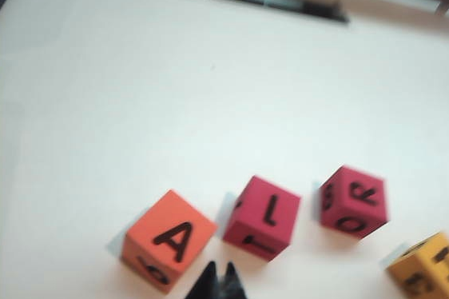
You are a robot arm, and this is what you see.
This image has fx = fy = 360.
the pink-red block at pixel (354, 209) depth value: 35.2 cm
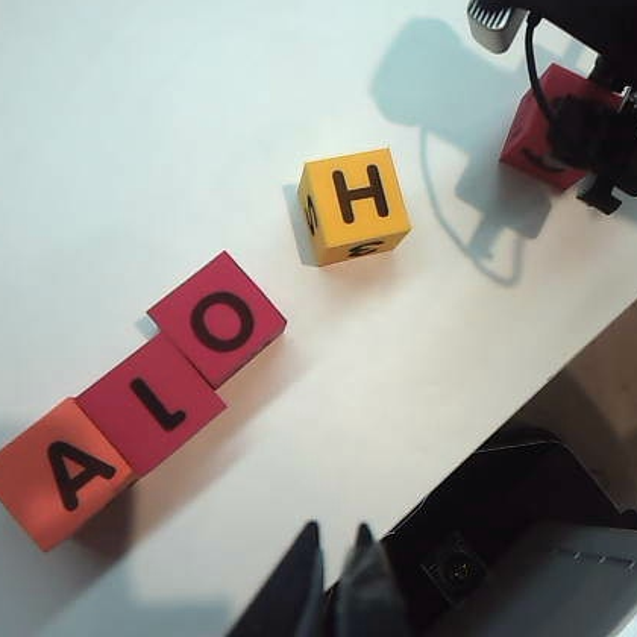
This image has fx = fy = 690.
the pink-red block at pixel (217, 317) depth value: 35.7 cm
